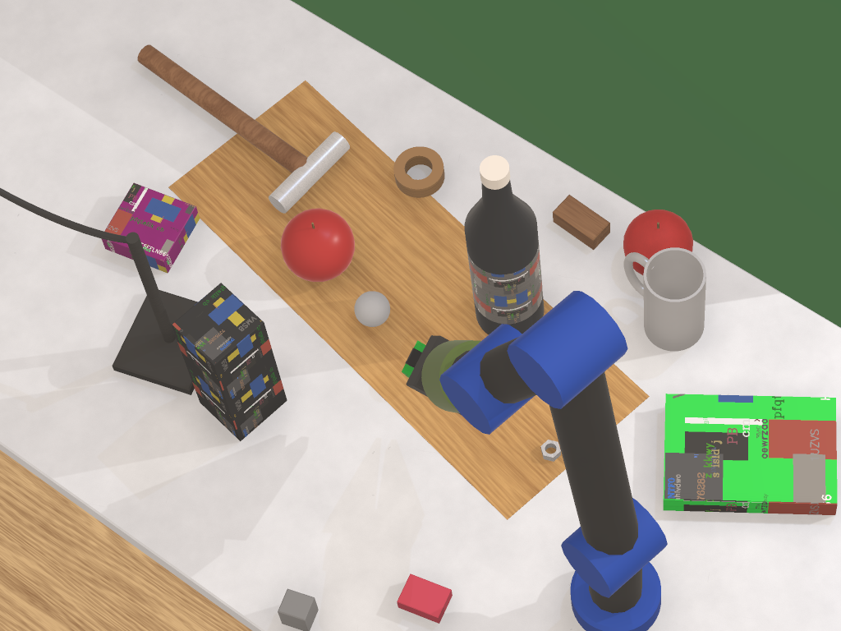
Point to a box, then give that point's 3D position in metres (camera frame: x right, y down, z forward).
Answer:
(153,225), at (-0.303, -0.102, 2.762)

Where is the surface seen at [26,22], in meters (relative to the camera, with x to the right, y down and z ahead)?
(-0.476, -0.354, 2.947)

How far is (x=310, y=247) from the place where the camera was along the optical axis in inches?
105.56

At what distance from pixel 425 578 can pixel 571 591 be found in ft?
0.523

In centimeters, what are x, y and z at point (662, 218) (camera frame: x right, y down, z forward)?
(26.4, -10.5, 266.4)

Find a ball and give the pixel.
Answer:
[372, 309]

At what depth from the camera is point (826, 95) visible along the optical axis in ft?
9.460

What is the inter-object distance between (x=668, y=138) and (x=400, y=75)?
1.645 feet

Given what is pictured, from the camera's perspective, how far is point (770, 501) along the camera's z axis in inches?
99.99

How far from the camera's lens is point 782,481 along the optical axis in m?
2.549

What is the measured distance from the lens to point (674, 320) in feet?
8.536

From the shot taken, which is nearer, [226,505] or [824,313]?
[226,505]

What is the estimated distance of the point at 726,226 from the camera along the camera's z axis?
330.6cm

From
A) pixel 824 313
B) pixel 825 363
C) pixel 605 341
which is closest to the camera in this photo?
pixel 605 341

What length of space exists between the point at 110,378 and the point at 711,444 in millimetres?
668

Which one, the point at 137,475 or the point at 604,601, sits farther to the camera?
the point at 137,475

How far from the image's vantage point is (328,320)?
2.717 m

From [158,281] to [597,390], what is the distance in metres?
0.775

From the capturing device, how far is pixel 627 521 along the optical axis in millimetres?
2329
